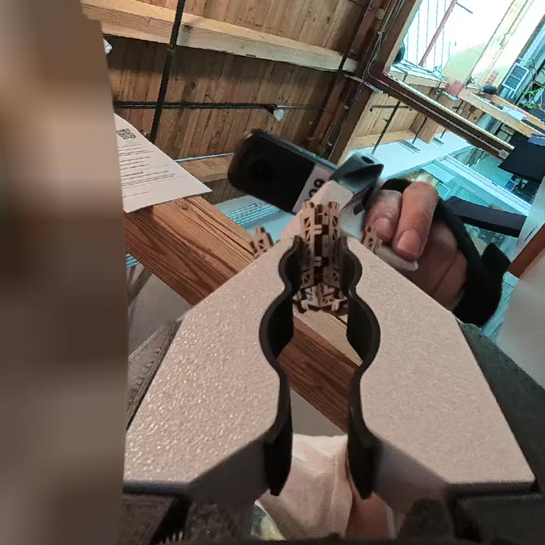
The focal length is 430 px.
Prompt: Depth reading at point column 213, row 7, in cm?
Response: Its depth is about 346.5 centimeters.

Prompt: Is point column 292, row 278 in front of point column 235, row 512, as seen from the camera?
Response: no

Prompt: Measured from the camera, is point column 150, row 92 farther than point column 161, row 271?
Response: yes

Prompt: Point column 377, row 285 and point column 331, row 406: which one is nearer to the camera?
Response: I'd say point column 377, row 285.

